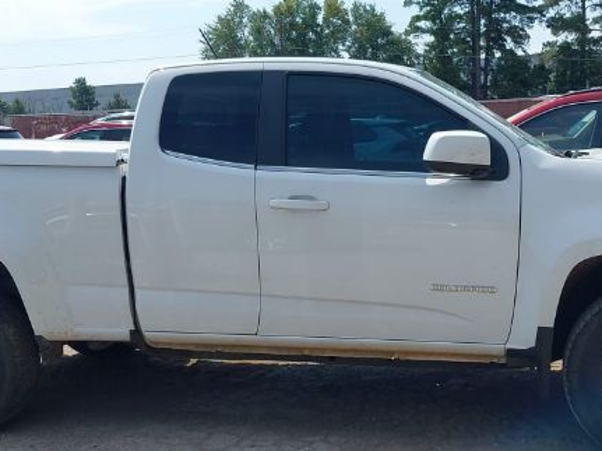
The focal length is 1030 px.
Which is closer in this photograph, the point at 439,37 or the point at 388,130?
the point at 388,130

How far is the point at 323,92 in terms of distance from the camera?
5.43m

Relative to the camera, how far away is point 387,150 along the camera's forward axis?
17.2 feet

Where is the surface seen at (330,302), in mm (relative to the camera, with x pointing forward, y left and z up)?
(5226, -150, -391)

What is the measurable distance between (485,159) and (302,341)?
1.33 meters

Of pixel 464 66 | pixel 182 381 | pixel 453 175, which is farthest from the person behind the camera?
pixel 464 66

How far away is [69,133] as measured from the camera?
57.0ft

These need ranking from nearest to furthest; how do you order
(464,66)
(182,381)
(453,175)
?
(453,175)
(182,381)
(464,66)

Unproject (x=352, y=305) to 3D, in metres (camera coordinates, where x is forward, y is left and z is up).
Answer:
(5.20, -0.26, -0.40)

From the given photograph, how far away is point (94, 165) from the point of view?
5.47 meters

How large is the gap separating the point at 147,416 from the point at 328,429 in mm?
1123

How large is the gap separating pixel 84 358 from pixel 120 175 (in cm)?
235

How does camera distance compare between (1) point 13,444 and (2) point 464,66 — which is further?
(2) point 464,66

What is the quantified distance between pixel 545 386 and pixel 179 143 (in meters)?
2.26

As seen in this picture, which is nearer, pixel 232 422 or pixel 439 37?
pixel 232 422

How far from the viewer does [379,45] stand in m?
73.9

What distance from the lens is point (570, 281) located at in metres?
5.08

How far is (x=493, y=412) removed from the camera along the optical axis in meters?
5.85

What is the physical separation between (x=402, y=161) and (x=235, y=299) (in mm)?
1119

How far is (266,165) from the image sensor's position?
5.33 metres

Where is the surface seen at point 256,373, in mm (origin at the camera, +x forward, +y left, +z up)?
(6952, 302, -1002)

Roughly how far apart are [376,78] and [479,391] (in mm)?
2119

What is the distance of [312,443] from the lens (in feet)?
17.8
